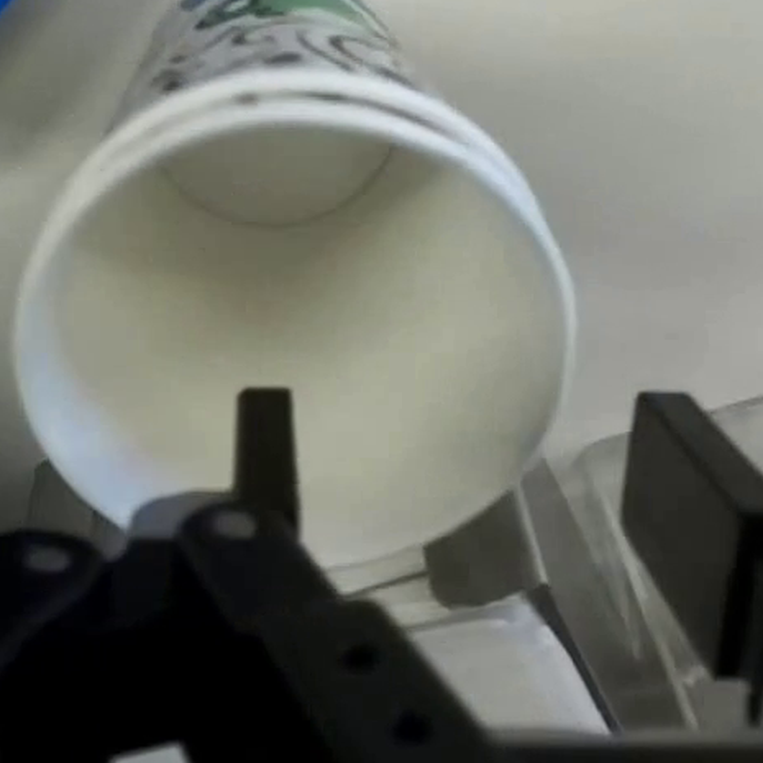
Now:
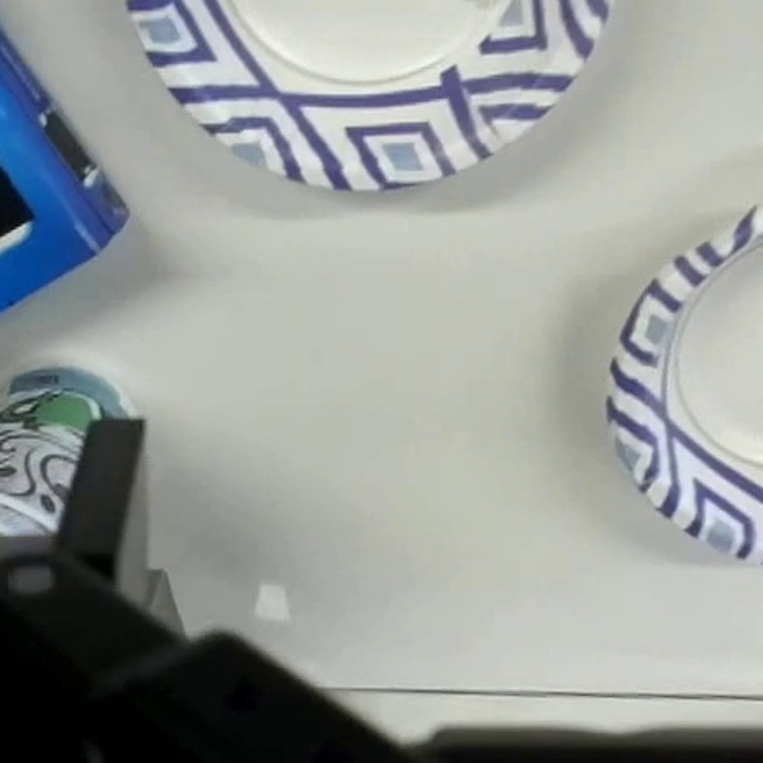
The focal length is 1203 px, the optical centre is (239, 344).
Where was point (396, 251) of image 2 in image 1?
out of view
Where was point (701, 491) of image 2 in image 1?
out of view
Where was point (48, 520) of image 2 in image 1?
[409, 117]
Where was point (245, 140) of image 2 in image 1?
out of view
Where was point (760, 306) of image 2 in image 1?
out of view
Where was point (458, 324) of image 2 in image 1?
out of view
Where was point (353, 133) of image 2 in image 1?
out of view
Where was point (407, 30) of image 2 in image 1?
out of view
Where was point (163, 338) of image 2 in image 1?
out of view
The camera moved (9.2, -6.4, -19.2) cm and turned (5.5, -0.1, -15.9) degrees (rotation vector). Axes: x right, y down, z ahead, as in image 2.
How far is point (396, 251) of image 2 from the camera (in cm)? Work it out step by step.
In image 1: out of view, so can't triangulate
Depth ≈ 43.8 cm
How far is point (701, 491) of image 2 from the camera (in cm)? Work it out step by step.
In image 1: out of view, so can't triangulate
Depth ≈ 43.4 cm
